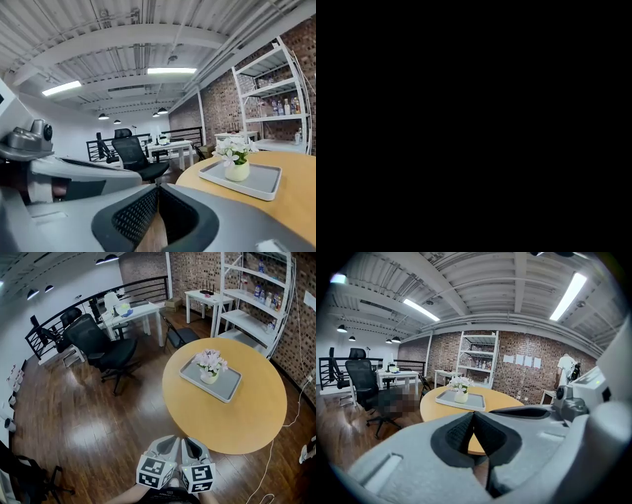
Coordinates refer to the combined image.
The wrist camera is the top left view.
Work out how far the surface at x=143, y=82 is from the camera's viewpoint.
about 3.39 m
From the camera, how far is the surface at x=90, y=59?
about 2.08 m
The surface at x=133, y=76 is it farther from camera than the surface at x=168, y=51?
yes
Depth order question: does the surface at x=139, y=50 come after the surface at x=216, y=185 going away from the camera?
yes
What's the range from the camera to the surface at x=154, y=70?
about 2.22 m
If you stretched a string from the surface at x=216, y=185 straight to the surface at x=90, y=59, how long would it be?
about 3.23 m
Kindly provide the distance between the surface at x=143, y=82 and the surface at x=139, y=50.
about 1.25 m
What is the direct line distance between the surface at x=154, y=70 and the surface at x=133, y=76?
about 1.35 m
